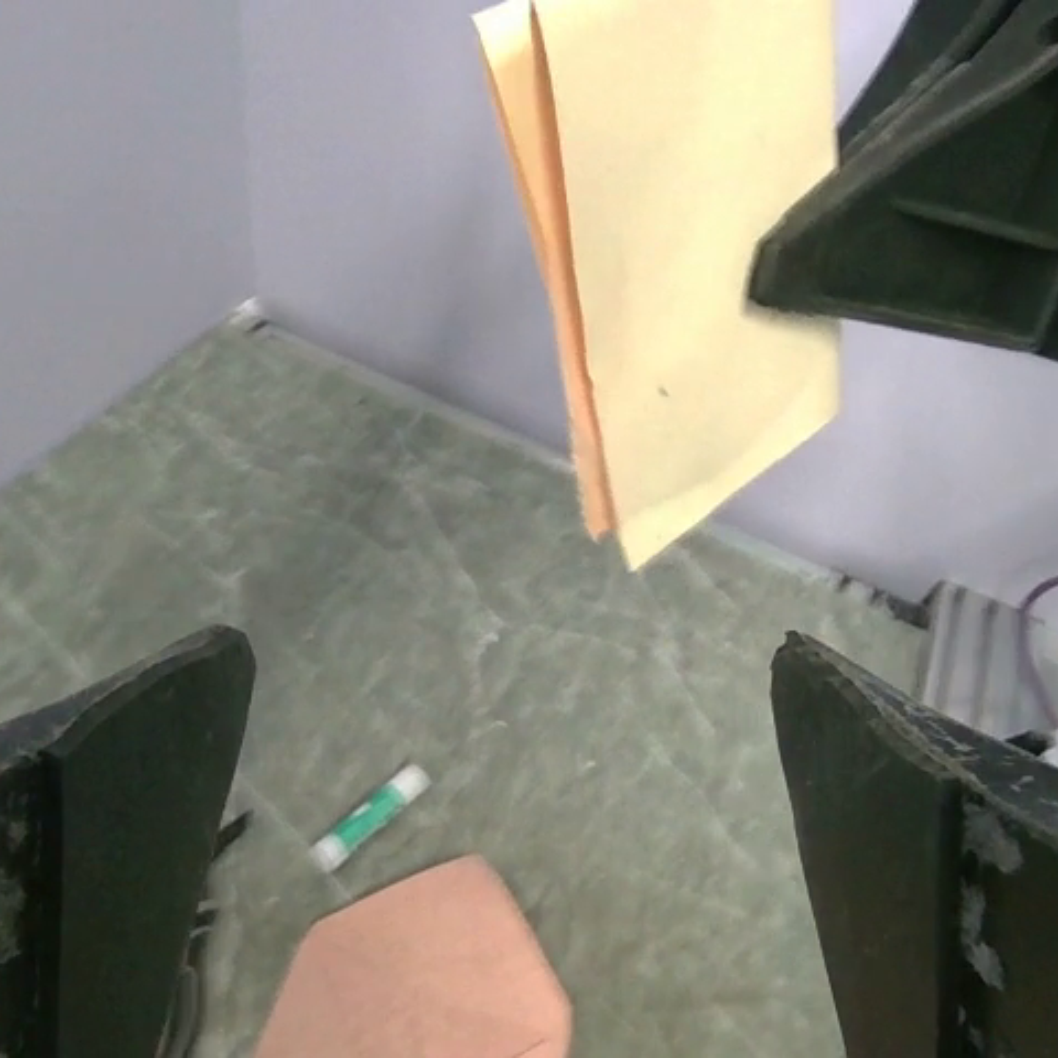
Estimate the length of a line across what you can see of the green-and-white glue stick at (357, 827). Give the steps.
Actual span ~ 8.4 cm
Endpoints: (318, 862), (423, 771)
Span in pixels = sqrt((423 - 318)**2 + (862 - 771)**2) = 139 px
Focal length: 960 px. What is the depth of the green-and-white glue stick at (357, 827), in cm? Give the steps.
Depth = focal length * actual span / span in pixels = 960 * 8.4 / 139 = 58.0 cm
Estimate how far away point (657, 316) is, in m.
0.17
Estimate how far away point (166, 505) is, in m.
0.75
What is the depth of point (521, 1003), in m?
0.55
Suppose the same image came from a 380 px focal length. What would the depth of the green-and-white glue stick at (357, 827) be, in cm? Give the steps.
Depth = focal length * actual span / span in pixels = 380 * 8.4 / 139 = 23.0 cm
